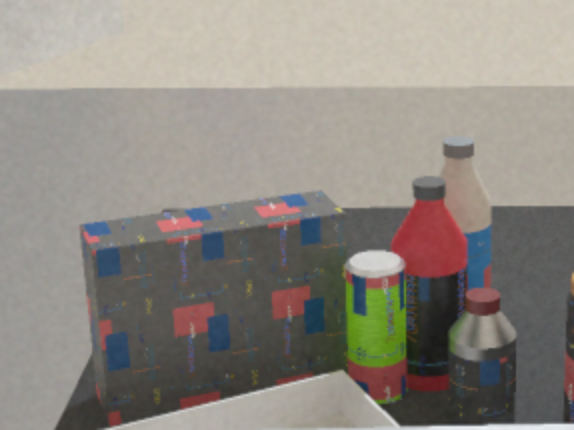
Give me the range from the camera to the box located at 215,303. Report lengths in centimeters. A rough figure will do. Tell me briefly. Estimated at 119 centimeters.
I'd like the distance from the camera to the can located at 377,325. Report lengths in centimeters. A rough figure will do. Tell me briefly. Roughly 117 centimeters from the viewpoint.
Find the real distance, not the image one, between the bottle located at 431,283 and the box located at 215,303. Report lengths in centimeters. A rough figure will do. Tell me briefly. Somewhere around 19 centimeters.
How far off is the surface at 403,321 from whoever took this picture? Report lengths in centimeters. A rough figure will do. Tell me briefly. Somewhere near 118 centimeters.
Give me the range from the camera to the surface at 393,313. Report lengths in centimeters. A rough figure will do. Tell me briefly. I'd say 117 centimeters.
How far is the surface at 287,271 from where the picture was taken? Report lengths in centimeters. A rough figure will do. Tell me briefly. It's about 120 centimeters away.
